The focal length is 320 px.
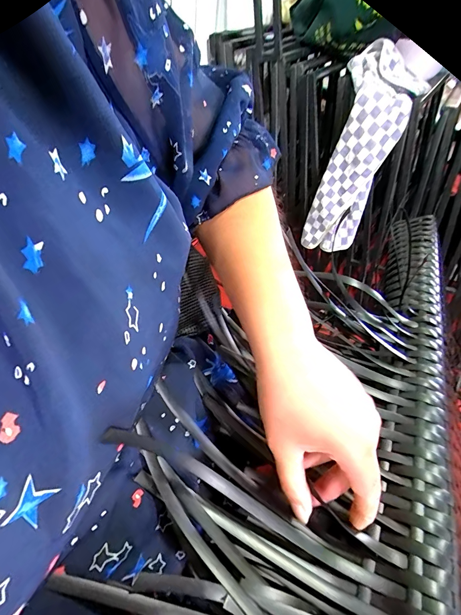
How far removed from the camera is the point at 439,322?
1.201 ft

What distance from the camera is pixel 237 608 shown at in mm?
204

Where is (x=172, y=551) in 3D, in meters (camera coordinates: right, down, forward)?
(-0.043, 0.183, 0.239)

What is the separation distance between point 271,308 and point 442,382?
0.210 meters

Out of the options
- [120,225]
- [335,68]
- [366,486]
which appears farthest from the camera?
[335,68]

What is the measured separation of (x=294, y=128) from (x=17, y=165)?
0.887 m

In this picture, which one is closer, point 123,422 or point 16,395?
point 16,395

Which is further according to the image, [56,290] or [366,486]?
[366,486]

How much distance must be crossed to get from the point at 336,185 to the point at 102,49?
0.738m

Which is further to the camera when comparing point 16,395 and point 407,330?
point 407,330

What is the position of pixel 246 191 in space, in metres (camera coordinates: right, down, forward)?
(0.013, -0.099, 0.271)

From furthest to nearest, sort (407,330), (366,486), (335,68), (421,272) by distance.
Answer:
(335,68) → (421,272) → (407,330) → (366,486)

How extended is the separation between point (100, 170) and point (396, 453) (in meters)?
0.304

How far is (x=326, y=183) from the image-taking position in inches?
31.99

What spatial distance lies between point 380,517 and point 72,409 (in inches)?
9.50

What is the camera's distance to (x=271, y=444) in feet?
0.737

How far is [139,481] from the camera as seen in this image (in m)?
0.226

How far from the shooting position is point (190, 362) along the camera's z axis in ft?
0.882

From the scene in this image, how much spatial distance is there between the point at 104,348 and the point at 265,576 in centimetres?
21.1

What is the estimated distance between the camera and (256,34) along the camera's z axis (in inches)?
28.56

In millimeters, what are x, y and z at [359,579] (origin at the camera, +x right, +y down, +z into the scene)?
(90, 190, 223)

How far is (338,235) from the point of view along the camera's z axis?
2.876 ft

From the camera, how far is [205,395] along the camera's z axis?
0.305 m
